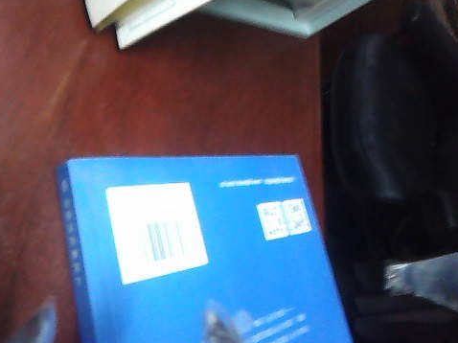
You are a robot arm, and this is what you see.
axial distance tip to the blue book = 3 in
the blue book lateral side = Right
